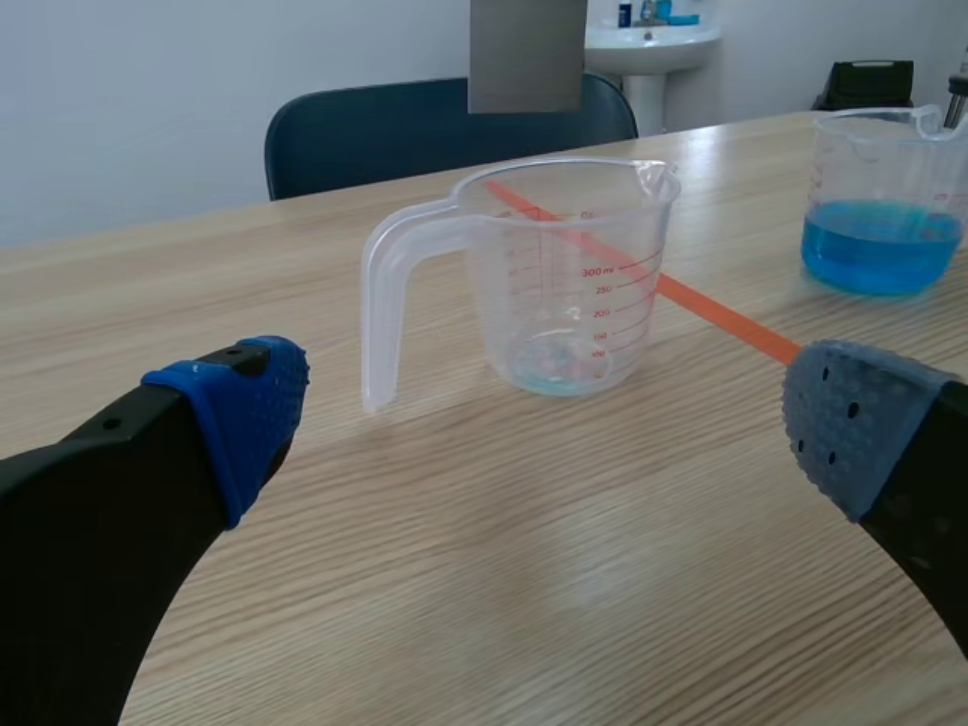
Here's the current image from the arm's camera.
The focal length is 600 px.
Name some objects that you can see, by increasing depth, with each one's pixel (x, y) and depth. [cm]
clear plastic measuring cup: [563, 257]; 21.9 cm
clear plastic measuring cup: [887, 212]; 30.9 cm
orange tape strip: [746, 330]; 31.2 cm
dark blue chair: [344, 138]; 66.3 cm
black case: [862, 83]; 221.4 cm
white sink: [643, 56]; 244.2 cm

